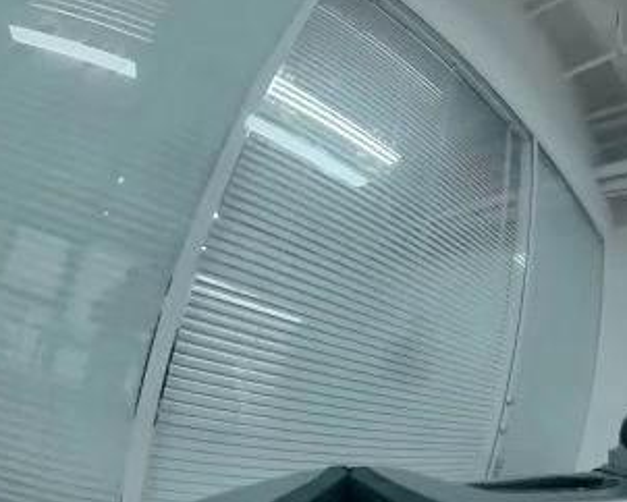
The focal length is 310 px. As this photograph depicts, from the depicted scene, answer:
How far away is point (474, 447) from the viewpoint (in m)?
0.80

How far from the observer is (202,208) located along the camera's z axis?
0.57m

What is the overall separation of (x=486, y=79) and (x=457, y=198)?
59.1cm

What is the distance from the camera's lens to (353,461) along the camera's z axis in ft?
2.04

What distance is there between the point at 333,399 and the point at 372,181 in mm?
533

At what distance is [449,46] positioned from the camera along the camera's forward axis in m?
1.03

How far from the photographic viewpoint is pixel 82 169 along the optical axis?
495 mm

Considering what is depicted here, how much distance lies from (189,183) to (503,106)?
124.8 centimetres

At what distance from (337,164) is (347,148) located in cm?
5.8

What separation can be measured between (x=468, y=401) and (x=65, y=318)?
1.03 m

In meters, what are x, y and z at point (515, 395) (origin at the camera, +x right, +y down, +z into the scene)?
(0.737, 0.501, 0.916)

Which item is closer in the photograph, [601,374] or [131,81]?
[131,81]

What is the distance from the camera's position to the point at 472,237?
0.93 meters

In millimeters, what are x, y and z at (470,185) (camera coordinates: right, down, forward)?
(504, -229, 964)

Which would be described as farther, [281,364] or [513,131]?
[513,131]

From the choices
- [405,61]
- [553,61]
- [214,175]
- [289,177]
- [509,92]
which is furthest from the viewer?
[553,61]

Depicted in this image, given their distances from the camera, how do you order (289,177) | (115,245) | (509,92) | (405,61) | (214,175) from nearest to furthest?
(115,245)
(214,175)
(289,177)
(405,61)
(509,92)

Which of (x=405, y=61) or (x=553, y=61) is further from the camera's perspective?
(x=553, y=61)

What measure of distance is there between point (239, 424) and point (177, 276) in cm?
30.4

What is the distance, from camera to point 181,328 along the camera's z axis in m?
0.54

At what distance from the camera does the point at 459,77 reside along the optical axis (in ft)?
3.48

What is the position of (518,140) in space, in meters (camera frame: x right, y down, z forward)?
(0.855, -0.512, 1.190)

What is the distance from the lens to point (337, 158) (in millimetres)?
745
